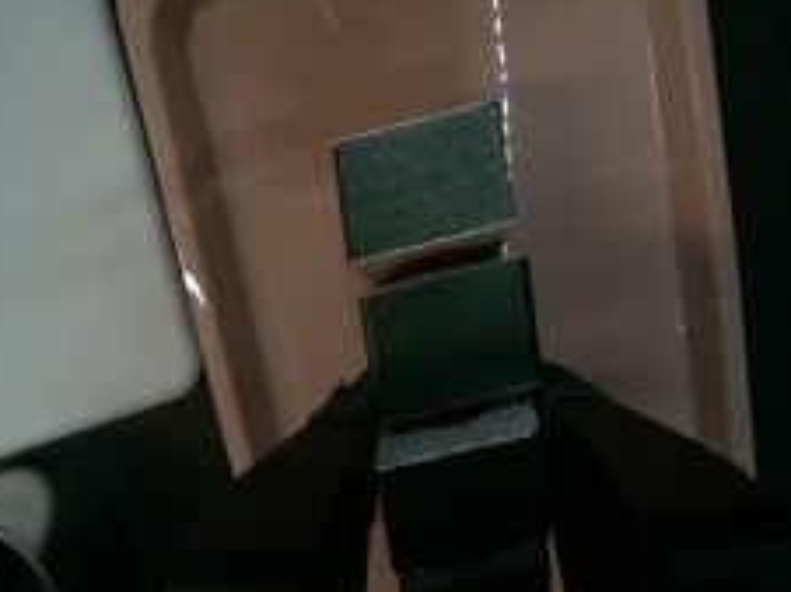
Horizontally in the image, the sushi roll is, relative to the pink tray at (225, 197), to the right.
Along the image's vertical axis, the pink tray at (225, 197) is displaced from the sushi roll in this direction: up.
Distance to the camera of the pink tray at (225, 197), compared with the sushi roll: farther.
